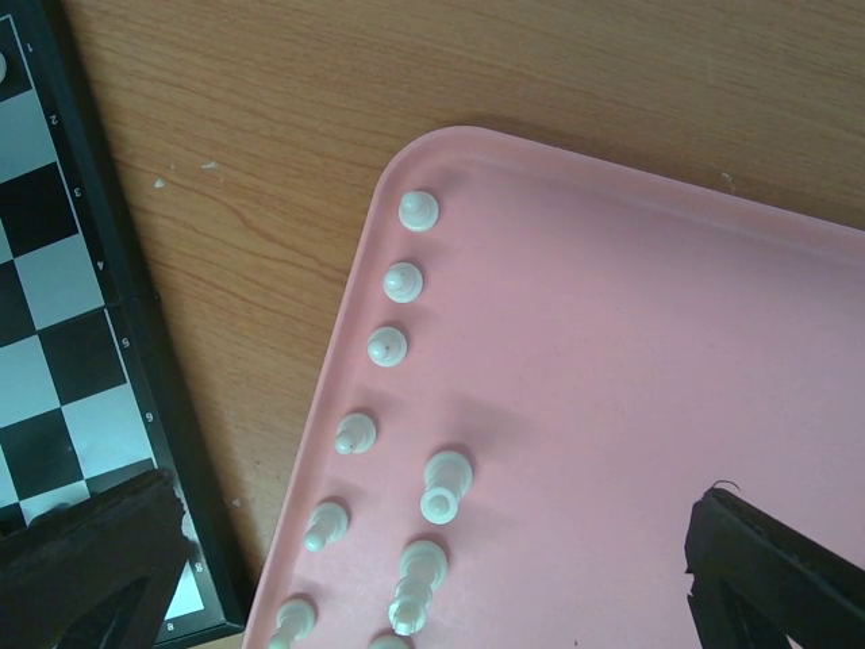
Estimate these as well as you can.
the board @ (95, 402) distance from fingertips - 183 mm
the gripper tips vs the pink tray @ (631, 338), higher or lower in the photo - lower
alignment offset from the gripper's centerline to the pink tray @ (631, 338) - 73 mm right, then 22 mm down
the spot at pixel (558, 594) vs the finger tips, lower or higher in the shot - lower
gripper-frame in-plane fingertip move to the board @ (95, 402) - 141 mm left, then 50 mm down
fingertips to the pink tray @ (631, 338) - 135 mm
